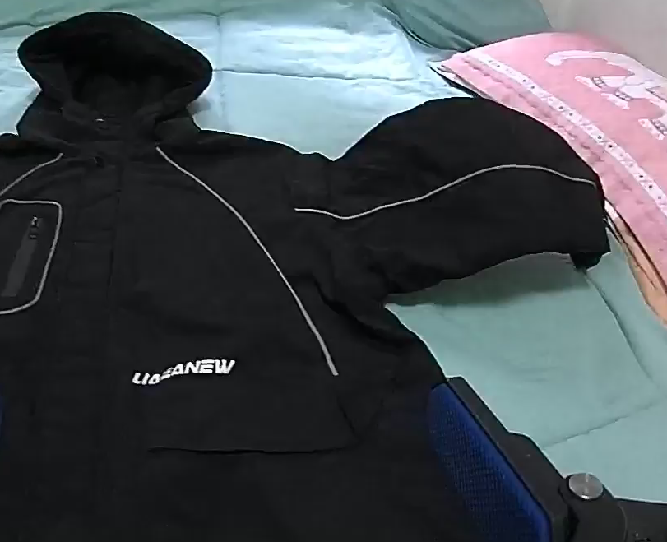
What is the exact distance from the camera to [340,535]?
0.309 metres

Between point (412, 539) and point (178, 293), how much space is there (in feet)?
0.923

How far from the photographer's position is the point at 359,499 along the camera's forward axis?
1.097 feet

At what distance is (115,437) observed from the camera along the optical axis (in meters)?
0.319

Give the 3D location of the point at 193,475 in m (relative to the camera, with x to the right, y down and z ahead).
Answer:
(-0.089, 0.142, 0.317)

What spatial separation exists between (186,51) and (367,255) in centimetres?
39.8

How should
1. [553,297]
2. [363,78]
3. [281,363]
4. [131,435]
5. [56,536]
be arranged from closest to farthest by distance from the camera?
1. [56,536]
2. [131,435]
3. [281,363]
4. [553,297]
5. [363,78]

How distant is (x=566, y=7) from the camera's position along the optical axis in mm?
943

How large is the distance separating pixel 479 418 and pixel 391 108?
705 mm

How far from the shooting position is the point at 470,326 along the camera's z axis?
0.481 metres

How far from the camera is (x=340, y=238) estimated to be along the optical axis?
0.524 metres

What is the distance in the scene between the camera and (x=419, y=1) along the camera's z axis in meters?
0.913

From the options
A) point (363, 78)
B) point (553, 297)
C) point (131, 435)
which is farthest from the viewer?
point (363, 78)

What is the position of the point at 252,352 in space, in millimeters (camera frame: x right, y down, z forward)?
(-65, 67, 406)

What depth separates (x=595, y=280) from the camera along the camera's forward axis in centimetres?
55.8

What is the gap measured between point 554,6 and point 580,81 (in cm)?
39.0

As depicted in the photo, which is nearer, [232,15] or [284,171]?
[284,171]

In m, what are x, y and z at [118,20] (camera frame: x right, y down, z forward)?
(-0.287, -0.353, 0.595)

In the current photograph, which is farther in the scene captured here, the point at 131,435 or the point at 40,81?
the point at 40,81

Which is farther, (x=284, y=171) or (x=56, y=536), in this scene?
(x=284, y=171)

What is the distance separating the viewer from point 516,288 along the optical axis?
1.732ft

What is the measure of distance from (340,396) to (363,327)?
78mm

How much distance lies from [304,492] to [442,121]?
1.336ft
